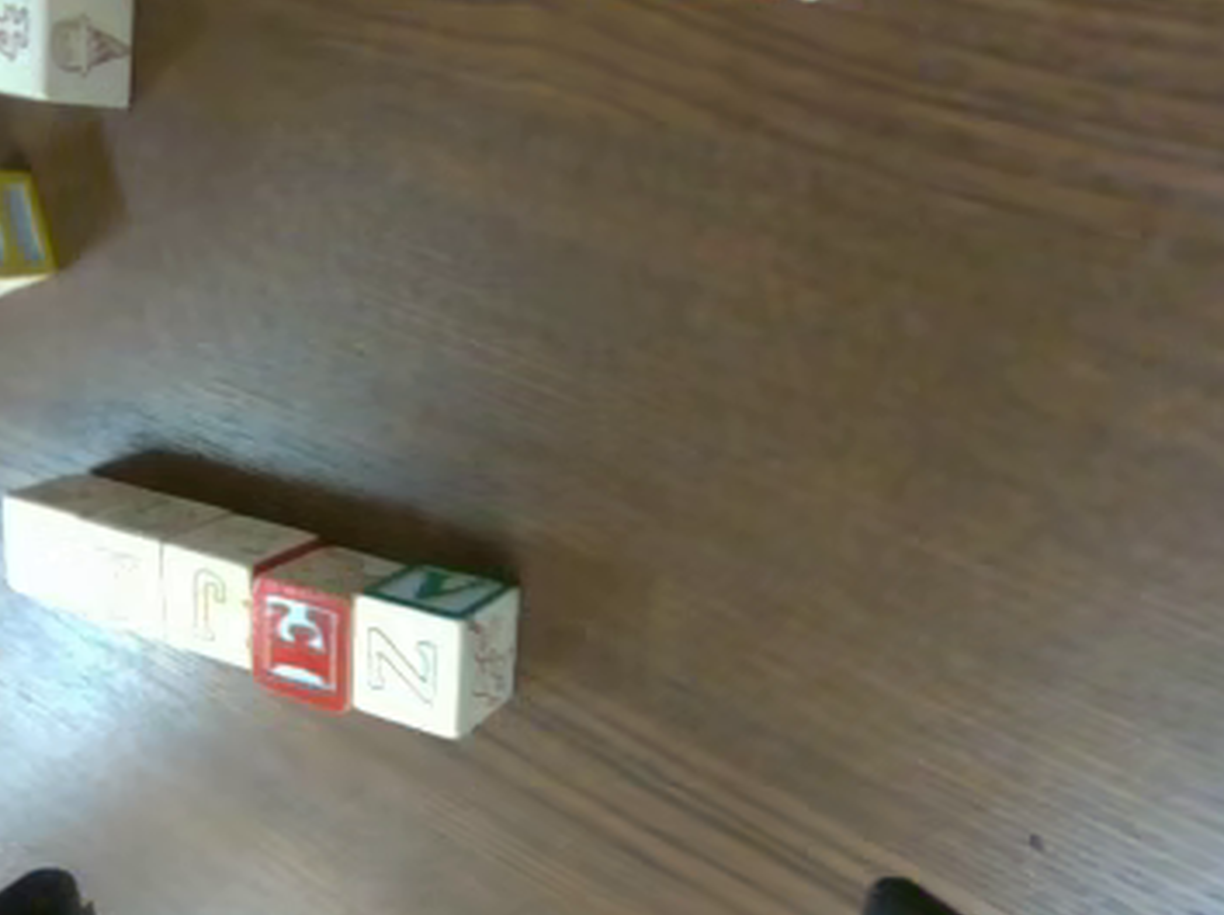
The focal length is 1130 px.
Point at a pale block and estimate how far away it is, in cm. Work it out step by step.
Location: (431, 615)
Edges: (428, 728), (439, 569)
Apparent span = sqrt((439 - 428)^2 + (728 - 569)^2) = 159 px
Real span: about 3.8 cm
Depth = focal length * real span / apparent span = 1130 * 3.8 / 159 = 27.0 cm
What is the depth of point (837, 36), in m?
0.213
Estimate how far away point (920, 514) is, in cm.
22.7
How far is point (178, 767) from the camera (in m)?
0.359
